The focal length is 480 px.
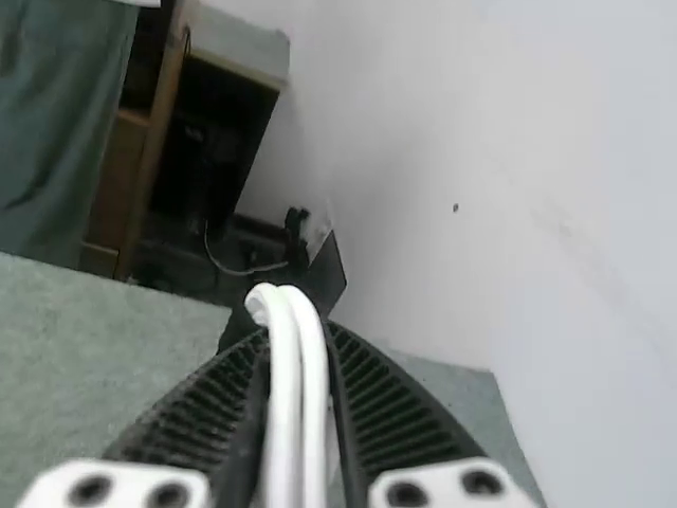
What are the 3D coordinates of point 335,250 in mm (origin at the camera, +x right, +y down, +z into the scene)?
(9, 2, 1572)

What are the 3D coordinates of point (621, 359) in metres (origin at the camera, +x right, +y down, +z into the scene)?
(0.333, 0.127, 0.557)

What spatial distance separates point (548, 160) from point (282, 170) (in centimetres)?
135.8

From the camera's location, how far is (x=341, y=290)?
1.461 m

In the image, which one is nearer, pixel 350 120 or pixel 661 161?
pixel 661 161

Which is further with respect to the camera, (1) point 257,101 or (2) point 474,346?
(1) point 257,101

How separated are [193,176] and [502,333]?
146.2cm

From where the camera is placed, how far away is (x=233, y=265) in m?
1.836

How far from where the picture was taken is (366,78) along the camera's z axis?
5.160ft

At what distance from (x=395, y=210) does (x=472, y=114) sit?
33.1cm

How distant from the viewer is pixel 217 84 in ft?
5.645

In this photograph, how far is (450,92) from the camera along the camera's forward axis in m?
1.114

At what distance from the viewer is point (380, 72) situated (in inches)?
58.90

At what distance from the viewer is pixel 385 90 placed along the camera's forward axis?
144.7cm

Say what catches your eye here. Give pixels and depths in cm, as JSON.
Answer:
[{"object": "pouch", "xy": [284, 424], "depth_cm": 10.4}]

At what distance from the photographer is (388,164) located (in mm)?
1342

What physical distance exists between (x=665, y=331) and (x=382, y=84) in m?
1.141

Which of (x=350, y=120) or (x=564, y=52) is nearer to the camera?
(x=564, y=52)
